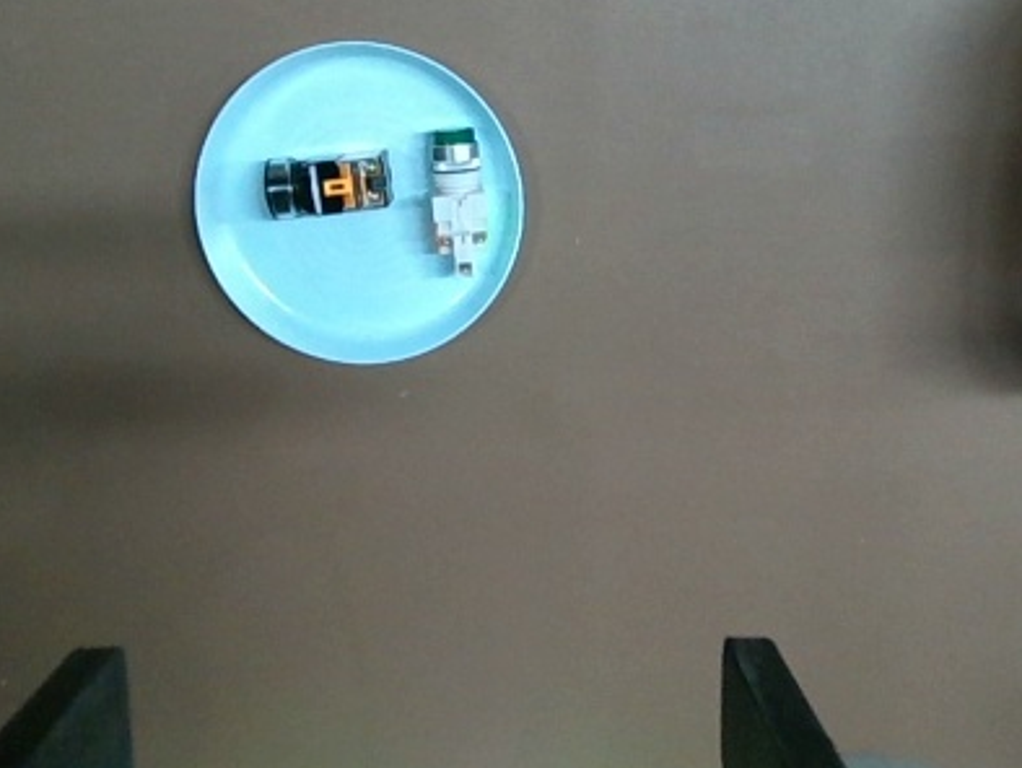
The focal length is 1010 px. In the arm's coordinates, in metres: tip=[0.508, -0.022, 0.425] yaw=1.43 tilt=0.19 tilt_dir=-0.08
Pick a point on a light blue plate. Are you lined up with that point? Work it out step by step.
Light blue plate: at (351, 286)
Spot straight below the gripper: (467, 197)
Gap right in the image ≈ -0.071 m
Gap up in the image ≈ -0.057 m
Image right, in the arm's axes = (cos(yaw), sin(yaw)) = (cos(1.43), sin(1.43)) = (0.140, 0.990)
Image up, in the arm's axes = (-sin(yaw), cos(yaw)) = (-0.990, 0.140)
Move = gap right · image right + gap up · image up = -0.071 · (0.140, 0.990) + (-0.057) · (-0.990, 0.140) = (0.046, -0.078) m
Goal = tip + move = (0.508, -0.022) + (0.046, -0.078) = (0.554, -0.100) m
Length of the move = √(0.046² + (-0.078)²) = 0.091 m
Lined up (within 0.02 m)? 0.091 ≥ 0.02, so no
